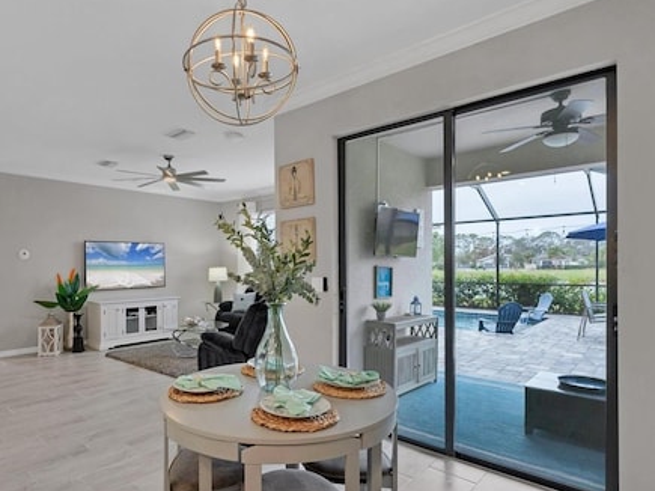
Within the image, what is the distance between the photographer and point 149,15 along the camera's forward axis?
237 cm

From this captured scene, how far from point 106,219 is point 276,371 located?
6.22 m

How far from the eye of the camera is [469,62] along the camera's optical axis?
2.74 meters

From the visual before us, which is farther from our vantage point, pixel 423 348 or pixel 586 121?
pixel 423 348

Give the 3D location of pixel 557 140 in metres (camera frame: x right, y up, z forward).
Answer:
(1.33, 0.60, 2.70)

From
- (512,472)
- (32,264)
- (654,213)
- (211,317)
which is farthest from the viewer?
(211,317)

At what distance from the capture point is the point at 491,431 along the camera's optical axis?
292 cm

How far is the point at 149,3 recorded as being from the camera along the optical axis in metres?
2.26

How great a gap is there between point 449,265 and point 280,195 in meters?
1.54

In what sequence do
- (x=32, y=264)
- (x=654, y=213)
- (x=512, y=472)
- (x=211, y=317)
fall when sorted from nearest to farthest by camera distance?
(x=654, y=213)
(x=512, y=472)
(x=32, y=264)
(x=211, y=317)

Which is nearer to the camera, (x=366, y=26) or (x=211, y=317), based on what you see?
(x=366, y=26)

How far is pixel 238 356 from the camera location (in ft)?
12.9

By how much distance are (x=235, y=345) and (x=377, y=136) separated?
7.00 feet

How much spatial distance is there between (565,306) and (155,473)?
2.64m

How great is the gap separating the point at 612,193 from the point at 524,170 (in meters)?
0.57

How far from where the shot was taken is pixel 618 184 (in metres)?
2.28

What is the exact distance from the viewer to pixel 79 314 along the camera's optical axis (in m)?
6.08

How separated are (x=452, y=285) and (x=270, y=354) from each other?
5.22 ft

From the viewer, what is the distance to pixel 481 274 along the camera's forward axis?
2.93 metres

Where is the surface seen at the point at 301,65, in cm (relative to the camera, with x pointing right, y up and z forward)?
(-19, 124, 304)

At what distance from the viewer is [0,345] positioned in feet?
18.2

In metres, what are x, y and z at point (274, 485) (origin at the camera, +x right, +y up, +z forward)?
(-0.20, -0.89, 1.56)
